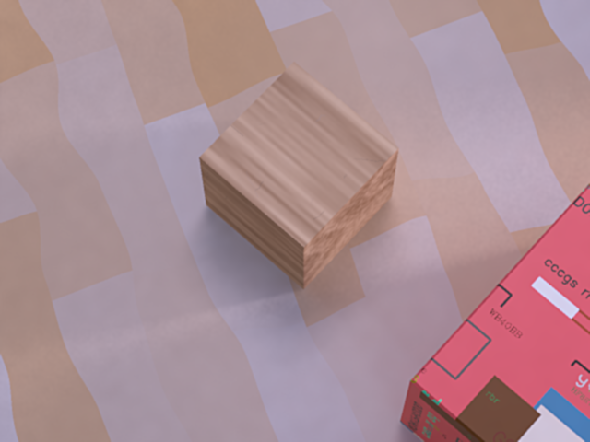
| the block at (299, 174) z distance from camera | 21 inches. |
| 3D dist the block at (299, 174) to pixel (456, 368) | 3 inches. |
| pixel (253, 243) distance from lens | 22 inches. |
